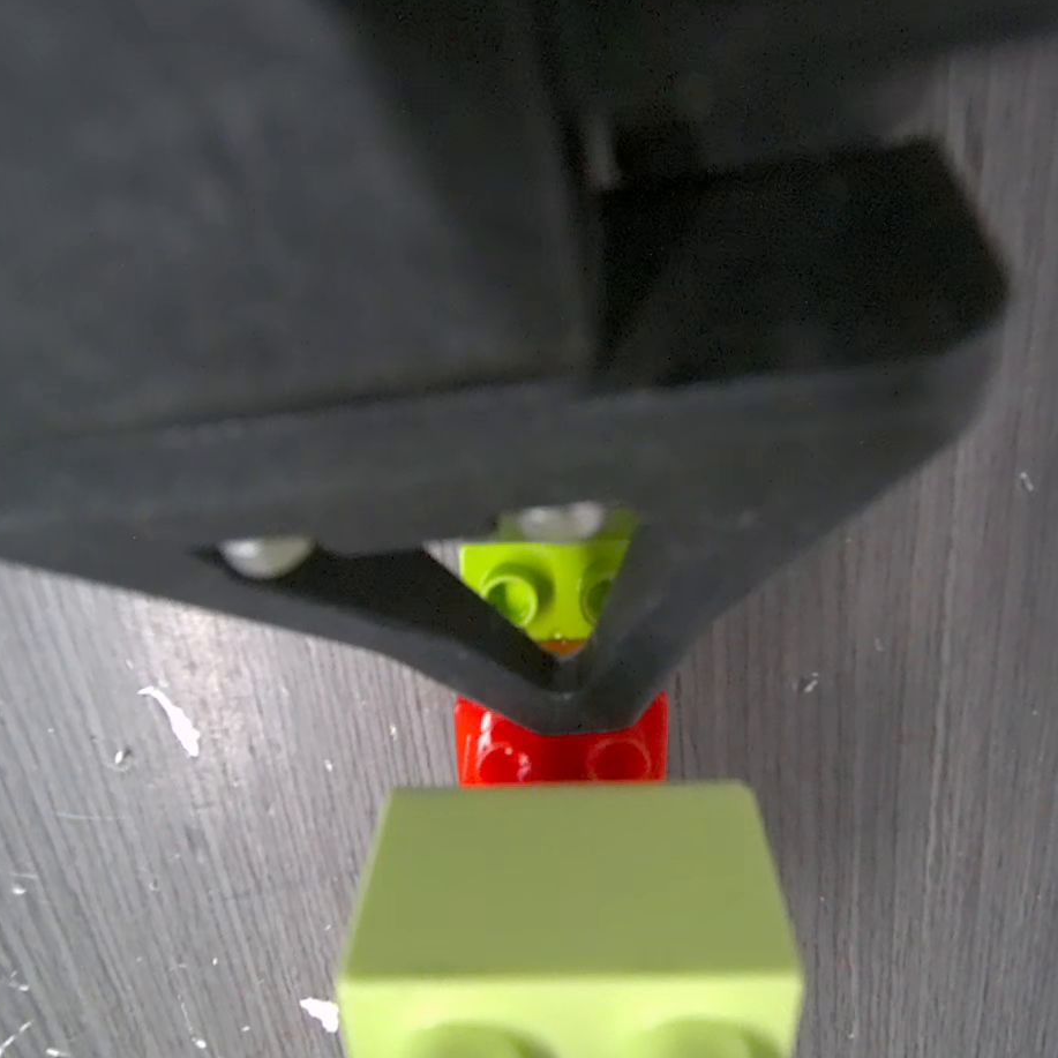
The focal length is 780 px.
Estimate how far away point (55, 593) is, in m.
0.144
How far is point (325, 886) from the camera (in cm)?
16.9
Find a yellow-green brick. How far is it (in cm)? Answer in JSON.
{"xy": [568, 993], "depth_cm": 5.2}
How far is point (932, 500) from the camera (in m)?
0.146
